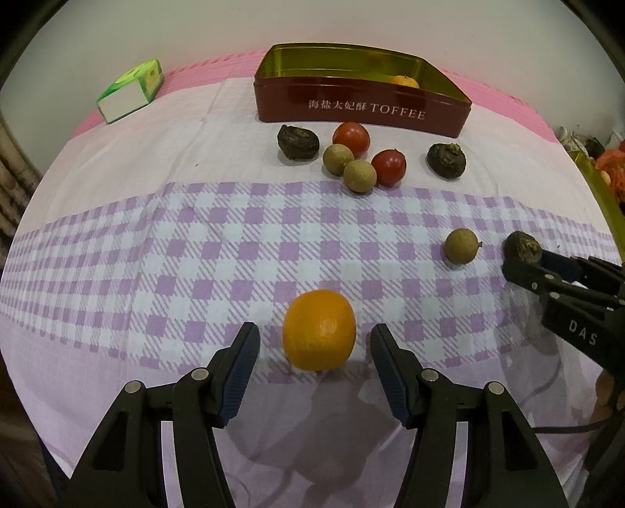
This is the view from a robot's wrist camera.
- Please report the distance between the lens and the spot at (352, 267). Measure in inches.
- Around 5.6 inches.
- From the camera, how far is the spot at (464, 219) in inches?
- 6.4 inches from the camera.
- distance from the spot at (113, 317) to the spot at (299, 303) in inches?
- I'd say 5.4 inches.
